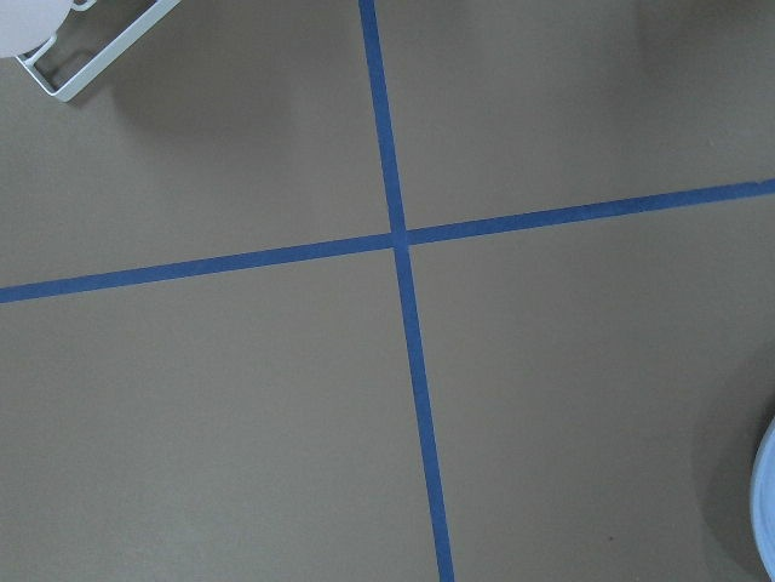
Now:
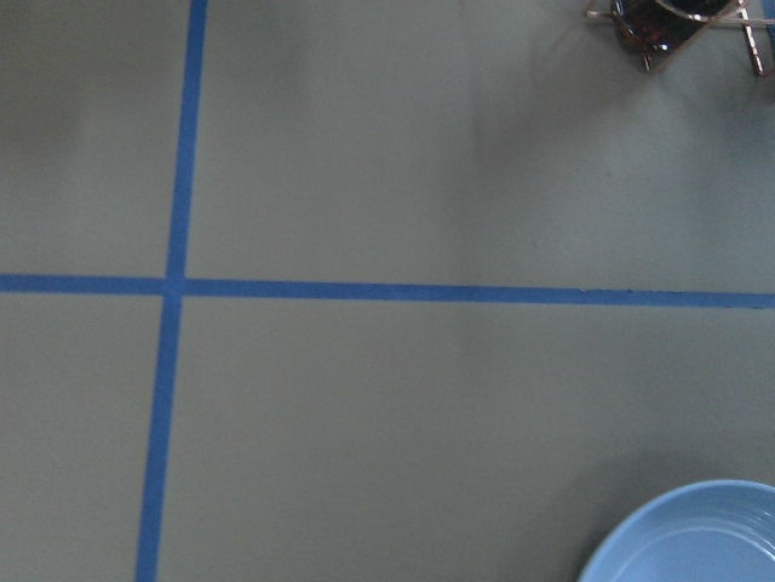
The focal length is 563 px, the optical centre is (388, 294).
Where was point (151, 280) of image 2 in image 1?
[381, 236]
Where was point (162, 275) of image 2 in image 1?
[388, 230]
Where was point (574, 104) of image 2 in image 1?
out of view
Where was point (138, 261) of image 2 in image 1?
[367, 222]
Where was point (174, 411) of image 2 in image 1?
[419, 336]
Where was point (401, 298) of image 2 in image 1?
[588, 218]
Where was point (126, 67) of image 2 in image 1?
[317, 46]
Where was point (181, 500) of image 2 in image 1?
[437, 399]
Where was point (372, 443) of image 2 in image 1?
[576, 341]
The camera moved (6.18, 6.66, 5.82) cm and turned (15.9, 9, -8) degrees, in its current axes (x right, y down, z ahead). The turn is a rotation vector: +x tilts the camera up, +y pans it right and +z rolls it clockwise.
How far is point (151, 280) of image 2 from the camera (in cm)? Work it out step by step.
Match in image 1: (381, 236)
Lens distortion: small
Corrected for the turn = (381, 236) rotated by (-15.9, -9, 8) degrees = (288, 387)
Parallax in x = 288 - 151 = 137 px
Pixels from centre = 288 - 388 = -100 px
Depth = (focal length * move right - pixels from centre * move ahead) / parallax = (563 * 6.18 - (-100) * 5.82) / 137 = (3479.34 - (-582)) / 137 = 4061.34 / 137 = 29.6 cm
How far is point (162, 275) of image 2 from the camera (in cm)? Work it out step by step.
Match in image 1: (388, 230)
Lens distortion: small
Corrected for the turn = (388, 230) rotated by (-15.9, -9, 8) degrees = (296, 382)
Parallax in x = 296 - 162 = 134 px
Pixels from centre = 296 - 388 = -92 px
Depth = (focal length * move right - pixels from centre * move ahead) / parallax = (563 * 6.18 - (-92) * 5.82) / 134 = (3479.34 - (-535.44)) / 134 = 4014.78 / 134 = 30.0 cm
